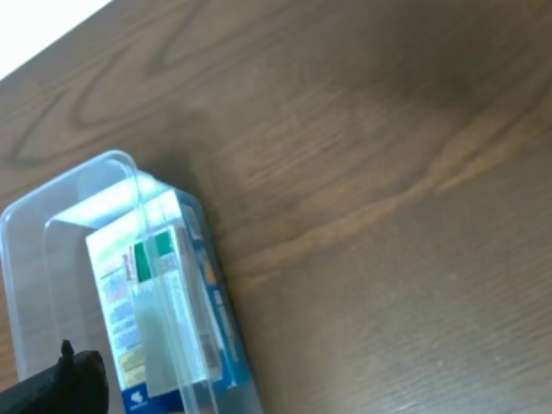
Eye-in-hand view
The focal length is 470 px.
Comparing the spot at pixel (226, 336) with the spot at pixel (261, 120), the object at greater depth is the spot at pixel (261, 120).
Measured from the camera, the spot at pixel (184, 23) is 47.9 cm away.
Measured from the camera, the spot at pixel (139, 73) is 49.3 cm away.
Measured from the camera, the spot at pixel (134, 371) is 39.1 cm away.
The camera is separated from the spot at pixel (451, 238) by 33.5 cm.
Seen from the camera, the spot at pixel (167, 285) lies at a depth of 36.5 cm.
